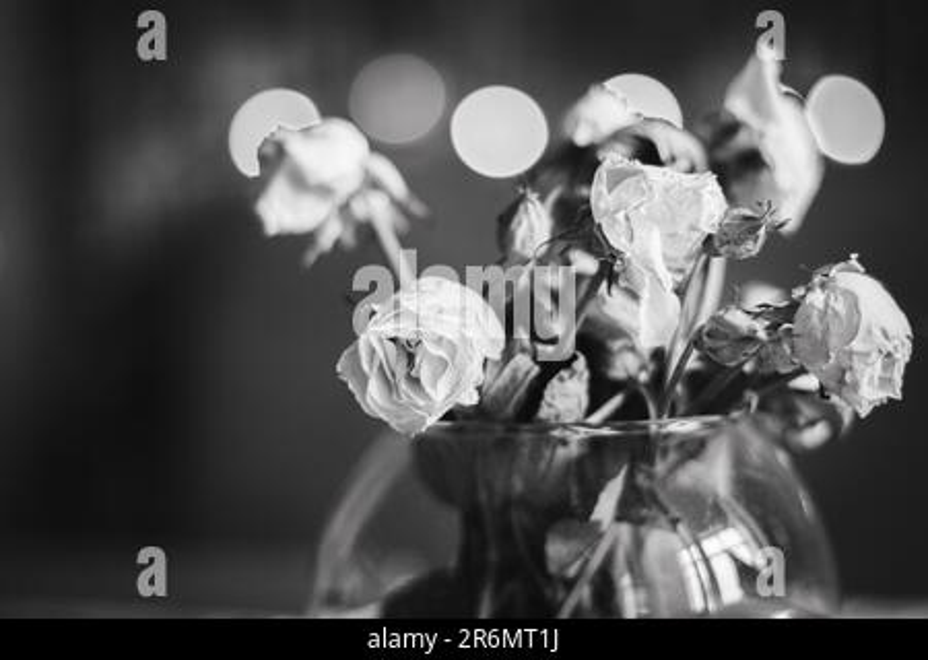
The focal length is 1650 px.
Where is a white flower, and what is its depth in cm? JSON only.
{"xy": [774, 143], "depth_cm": 49.7}
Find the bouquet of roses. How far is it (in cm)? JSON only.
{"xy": [609, 279], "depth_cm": 45.0}
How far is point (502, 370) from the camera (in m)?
0.460
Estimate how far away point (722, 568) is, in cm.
45.6
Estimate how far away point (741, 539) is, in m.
0.463
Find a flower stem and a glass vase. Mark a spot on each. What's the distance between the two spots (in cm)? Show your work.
Flower stem: at (689, 302), depth ≈ 49.1 cm
Glass vase: at (619, 524), depth ≈ 46.1 cm
Difference in the image plane ≈ 6.7 cm
Depth difference = 49.1 - 46.1 = 3.0 cm
Distance = sqrt(difference in the image plane^2 + depth difference^2) = sqrt(6.7^2 + 3.0^2) = 7.3 cm
